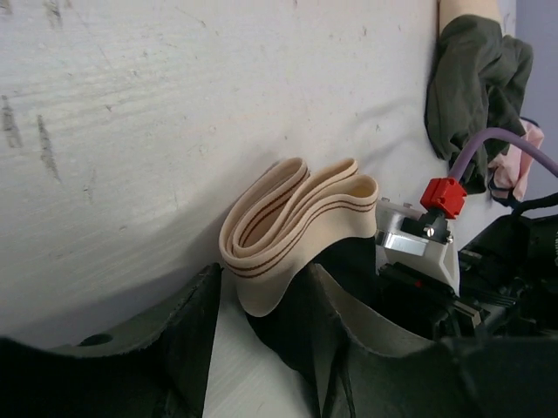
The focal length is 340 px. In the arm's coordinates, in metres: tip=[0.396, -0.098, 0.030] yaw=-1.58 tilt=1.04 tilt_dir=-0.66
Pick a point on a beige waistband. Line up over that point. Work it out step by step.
Beige waistband: pixel (293, 213)
Going straight down, the gripper lands at: (265, 267)
Offset right in the image ≈ 0.006 m
Offset up in the image ≈ 0.024 m
Image right, in the arm's axes = (cos(yaw), sin(yaw)) = (cos(-1.58), sin(-1.58)) = (-0.009, -1.000)
Image up, in the arm's axes = (-sin(yaw), cos(yaw)) = (1.000, -0.009)
Move = offset right × image right + offset up × image up = 0.006 × (-0.009, -1.000) + 0.024 × (1.000, -0.009) = (0.024, -0.006) m
New position = tip + move = (0.396, -0.098) + (0.024, -0.006) = (0.420, -0.104) m
Distance to move = √(0.024² + (-0.006)²) = 0.025 m
Lined up already (within 0.02 m)? 0.025 ≥ 0.02, so no
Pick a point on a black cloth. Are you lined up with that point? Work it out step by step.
Black cloth: pixel (477, 86)
Going straight down, the gripper lands at: (265, 267)
Offset right in the image ≈ 0.264 m
Offset up in the image ≈ 0.129 m
Image right, in the arm's axes = (cos(yaw), sin(yaw)) = (cos(-1.58), sin(-1.58)) = (-0.009, -1.000)
Image up, in the arm's axes = (-sin(yaw), cos(yaw)) = (1.000, -0.009)
Move = offset right × image right + offset up × image up = 0.264 × (-0.009, -1.000) + 0.129 × (1.000, -0.009) = (0.127, -0.265) m
New position = tip + move = (0.396, -0.098) + (0.127, -0.265) = (0.523, -0.363) m
Distance to move = √(0.127² + (-0.265)²) = 0.294 m
Lined up (within 0.02 m)? 0.294 ≥ 0.02, so no
